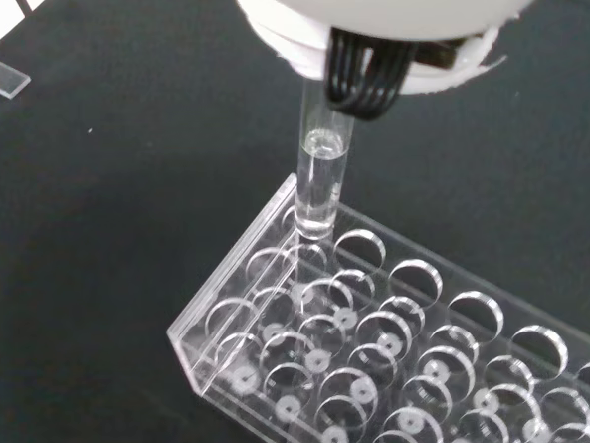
farther from viewpoint pixel 13,68 vs pixel 212,251: pixel 13,68
more remote of pixel 279,135 and pixel 328,390: pixel 279,135
distance between pixel 328,390 and pixel 268,80 (centimetres): 18.9
dist pixel 212,251 to pixel 134,295 (centimetres): 4.3
pixel 486,429 z-depth (centimetres): 26.4
